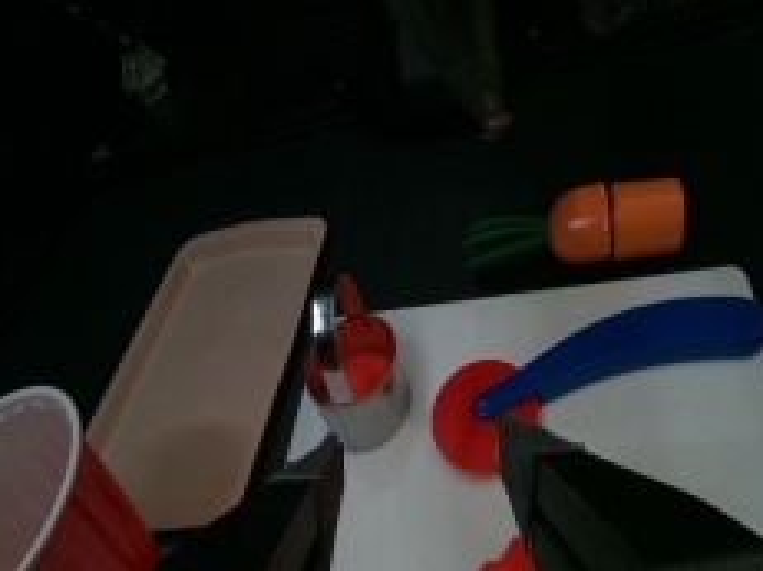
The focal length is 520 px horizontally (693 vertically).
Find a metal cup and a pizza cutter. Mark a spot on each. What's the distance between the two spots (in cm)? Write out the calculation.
Metal cup: at (358, 384), depth ≈ 28.4 cm
Pizza cutter: at (467, 407), depth ≈ 29.7 cm
Gap across the image ≈ 6.2 cm
Depth gap = 29.7 - 28.4 = 1.3 cm
Distance = √(gap across the image² + depth gap²) = √(6.2² + 1.3²) = 6.3 cm
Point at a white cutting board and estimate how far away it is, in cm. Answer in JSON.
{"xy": [414, 536], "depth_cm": 27.0}
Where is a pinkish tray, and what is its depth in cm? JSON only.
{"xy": [183, 420], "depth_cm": 36.2}
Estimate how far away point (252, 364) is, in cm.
37.0
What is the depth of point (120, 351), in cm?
42.9
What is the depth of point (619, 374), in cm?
28.5
